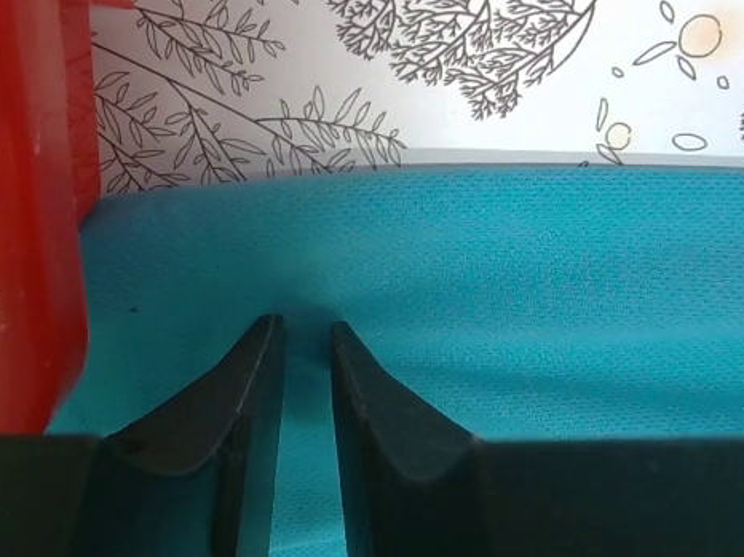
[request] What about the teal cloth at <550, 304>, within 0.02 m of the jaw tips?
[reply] No
